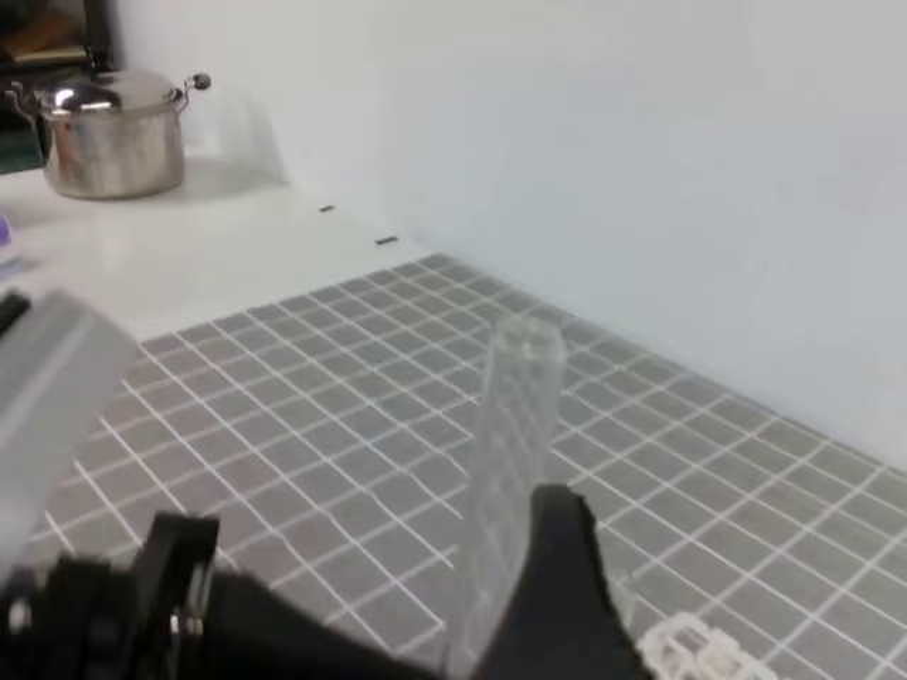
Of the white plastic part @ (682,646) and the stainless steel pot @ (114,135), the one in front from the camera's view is the white plastic part.
